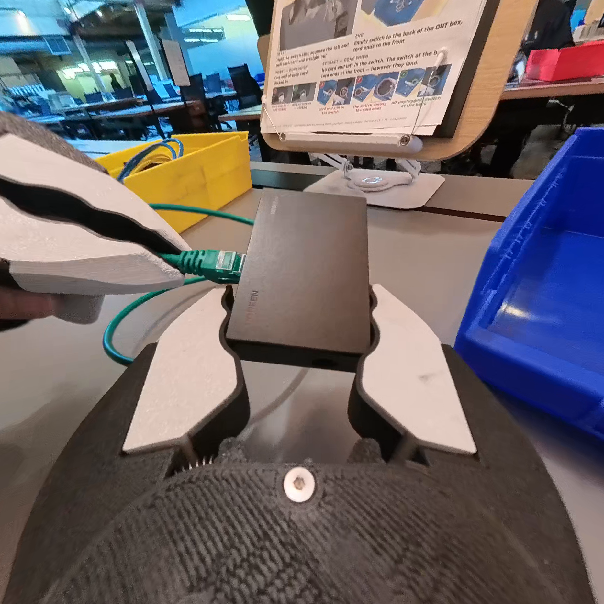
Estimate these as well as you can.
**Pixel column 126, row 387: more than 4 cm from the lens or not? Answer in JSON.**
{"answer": true}

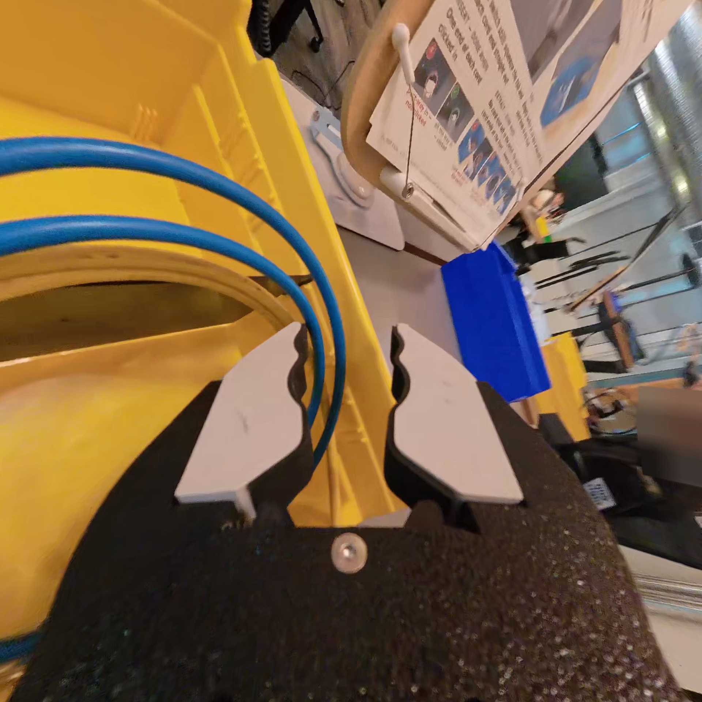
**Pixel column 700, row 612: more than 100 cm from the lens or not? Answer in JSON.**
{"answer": true}

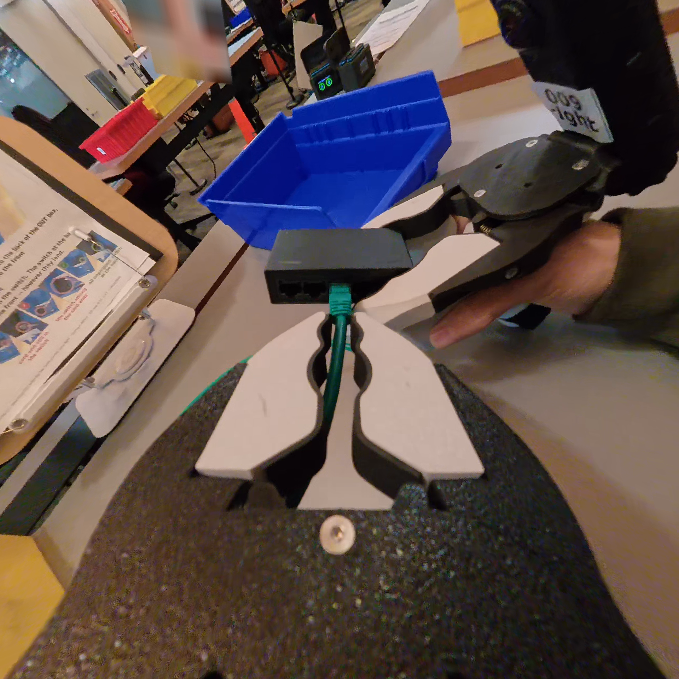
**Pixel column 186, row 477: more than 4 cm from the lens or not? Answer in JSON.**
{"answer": true}

